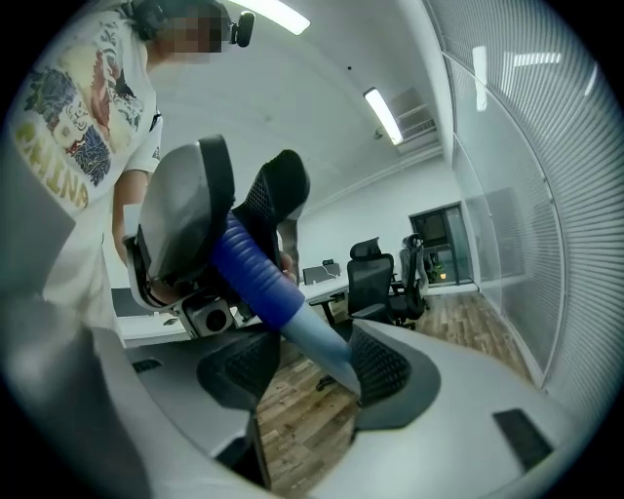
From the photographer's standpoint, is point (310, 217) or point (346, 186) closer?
point (346, 186)

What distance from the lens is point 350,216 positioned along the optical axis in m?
3.995

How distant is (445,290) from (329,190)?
13.267 feet

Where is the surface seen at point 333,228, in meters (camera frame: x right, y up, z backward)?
(0.567, 0.702, -4.394)

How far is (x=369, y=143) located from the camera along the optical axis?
109.81 inches

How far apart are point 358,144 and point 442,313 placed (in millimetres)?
3669

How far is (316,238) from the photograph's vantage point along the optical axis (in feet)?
16.019

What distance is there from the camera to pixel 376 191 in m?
3.435

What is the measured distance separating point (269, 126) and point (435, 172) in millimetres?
3508

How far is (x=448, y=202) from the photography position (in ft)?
7.873

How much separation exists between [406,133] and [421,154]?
579 millimetres

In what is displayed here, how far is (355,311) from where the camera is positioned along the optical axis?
1.289m

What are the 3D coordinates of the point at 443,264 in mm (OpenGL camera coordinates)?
(2989, -300, -2807)

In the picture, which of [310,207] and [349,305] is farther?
[310,207]

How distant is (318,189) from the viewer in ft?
14.732

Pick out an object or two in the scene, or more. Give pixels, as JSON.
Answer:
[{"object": "pole", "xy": [283, 306]}]

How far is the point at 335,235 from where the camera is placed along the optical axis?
4365 mm
